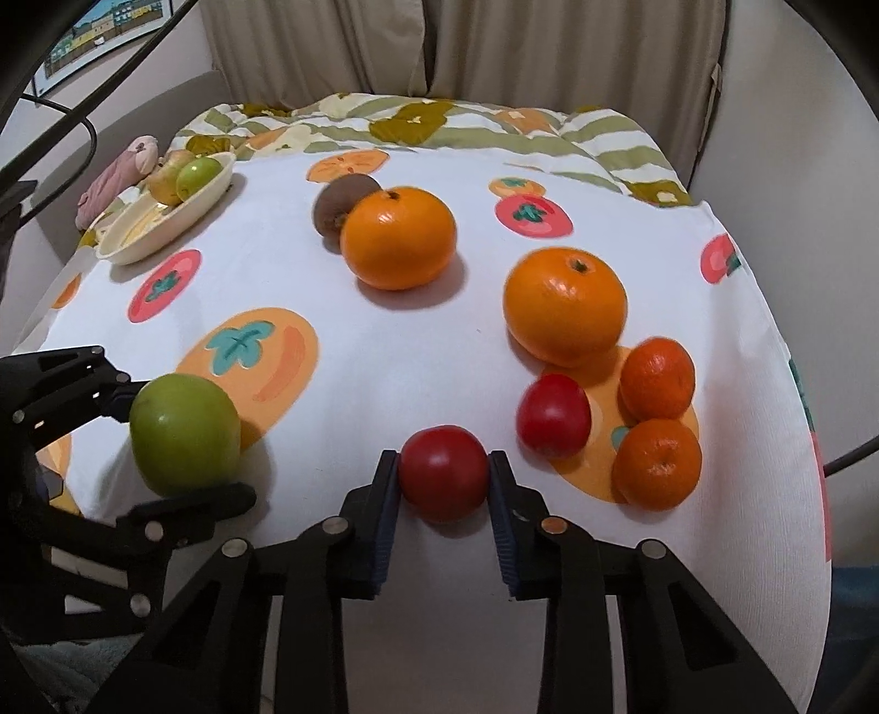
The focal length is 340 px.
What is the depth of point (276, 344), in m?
0.163
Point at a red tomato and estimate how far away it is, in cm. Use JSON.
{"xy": [444, 462], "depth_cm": 10.3}
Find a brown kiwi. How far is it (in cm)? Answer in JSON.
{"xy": [343, 191], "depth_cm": 18.2}
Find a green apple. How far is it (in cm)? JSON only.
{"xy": [184, 425], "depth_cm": 9.1}
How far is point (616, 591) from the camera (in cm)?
6.3
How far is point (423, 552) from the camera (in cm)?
11.1
